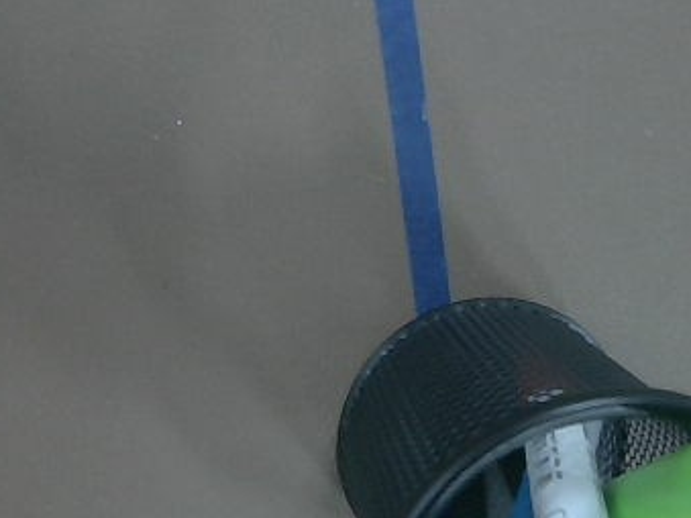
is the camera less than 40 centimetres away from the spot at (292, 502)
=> yes
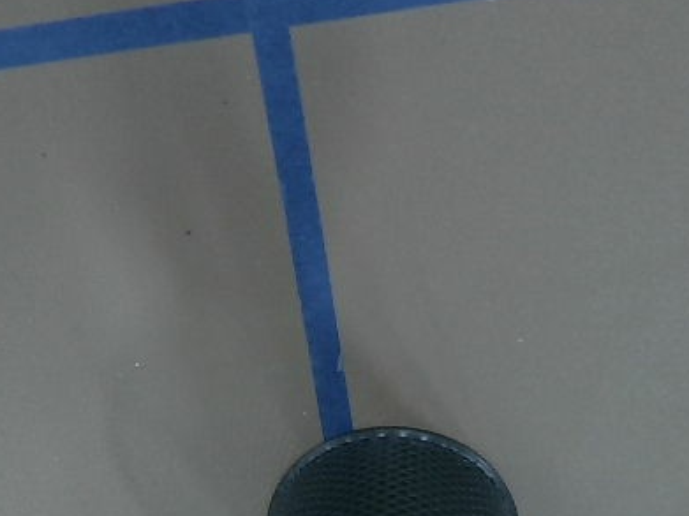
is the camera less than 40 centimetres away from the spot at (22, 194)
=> yes
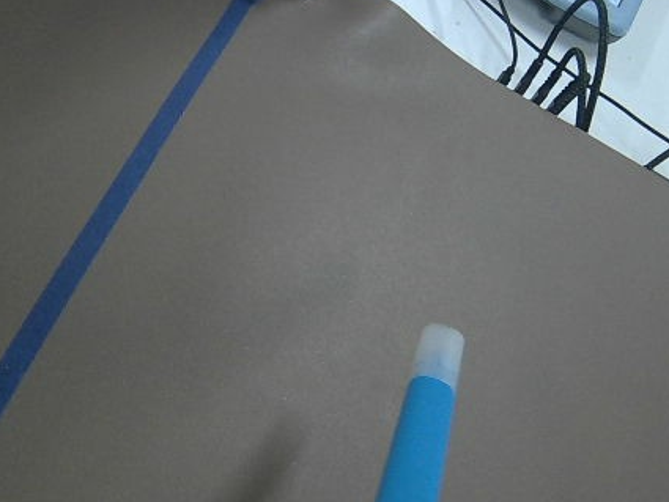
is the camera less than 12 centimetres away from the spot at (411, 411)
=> no
